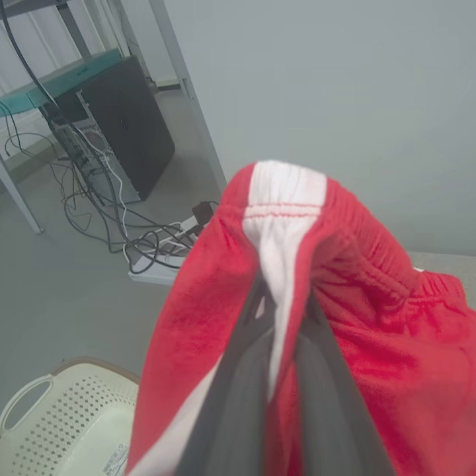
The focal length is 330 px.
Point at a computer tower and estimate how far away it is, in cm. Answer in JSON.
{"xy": [109, 106], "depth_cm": 115.2}
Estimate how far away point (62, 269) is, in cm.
107.4
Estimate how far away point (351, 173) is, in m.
0.569
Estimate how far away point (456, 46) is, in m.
0.396
